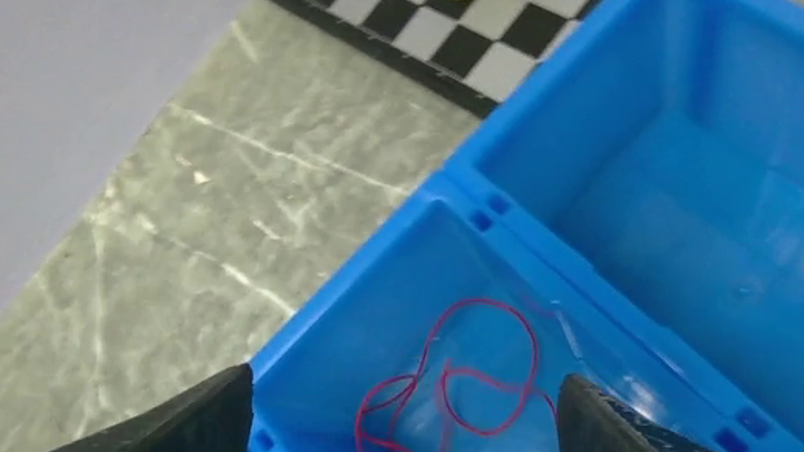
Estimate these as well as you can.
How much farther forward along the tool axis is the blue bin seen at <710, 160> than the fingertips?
214 mm

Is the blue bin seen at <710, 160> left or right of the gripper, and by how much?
169 mm to the right

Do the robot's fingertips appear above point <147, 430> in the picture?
yes

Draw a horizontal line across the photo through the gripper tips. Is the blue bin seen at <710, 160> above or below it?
above

